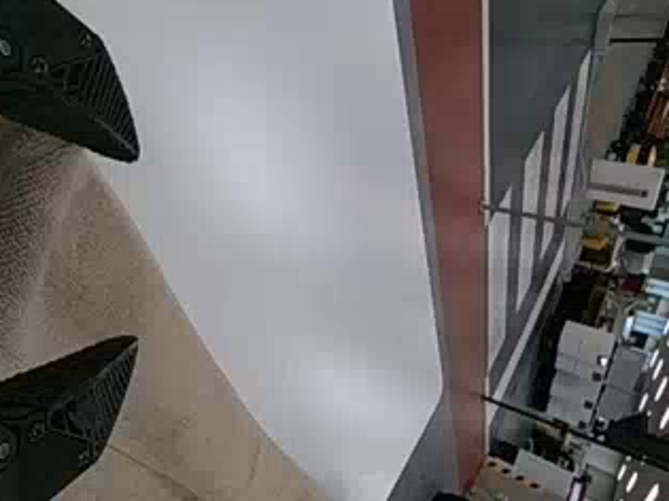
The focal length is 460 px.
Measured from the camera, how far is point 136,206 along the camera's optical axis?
279mm

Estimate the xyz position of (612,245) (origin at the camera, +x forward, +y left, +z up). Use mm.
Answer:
(8093, -4740, 92)

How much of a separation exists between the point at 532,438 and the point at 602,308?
113.92 inches

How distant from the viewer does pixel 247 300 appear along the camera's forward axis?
384 millimetres

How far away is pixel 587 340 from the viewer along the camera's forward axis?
7.965 meters

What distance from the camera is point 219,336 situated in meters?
0.370

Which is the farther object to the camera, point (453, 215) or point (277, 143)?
point (453, 215)

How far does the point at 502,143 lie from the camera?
3656mm

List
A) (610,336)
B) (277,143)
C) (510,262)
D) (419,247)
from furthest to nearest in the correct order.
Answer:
(610,336) > (510,262) > (419,247) > (277,143)

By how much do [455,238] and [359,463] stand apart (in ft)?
9.050

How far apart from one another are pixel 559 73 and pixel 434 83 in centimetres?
297.8

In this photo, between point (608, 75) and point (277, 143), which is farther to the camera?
point (608, 75)

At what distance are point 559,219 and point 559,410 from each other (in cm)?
685.9

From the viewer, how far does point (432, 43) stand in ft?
7.450

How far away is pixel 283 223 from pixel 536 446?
1053.0 centimetres

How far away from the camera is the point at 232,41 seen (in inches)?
12.05

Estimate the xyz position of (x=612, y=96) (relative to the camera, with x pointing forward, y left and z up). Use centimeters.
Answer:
(785.4, -461.4, 256.6)

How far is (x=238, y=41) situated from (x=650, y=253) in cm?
1227.9

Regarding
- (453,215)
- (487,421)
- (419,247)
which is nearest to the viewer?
(419,247)

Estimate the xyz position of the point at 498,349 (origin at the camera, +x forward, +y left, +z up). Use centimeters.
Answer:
(545.2, -188.9, -114.8)

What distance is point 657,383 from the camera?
1006.1 centimetres

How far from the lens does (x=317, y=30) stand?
36.9 centimetres

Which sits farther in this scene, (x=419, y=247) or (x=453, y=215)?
(x=453, y=215)
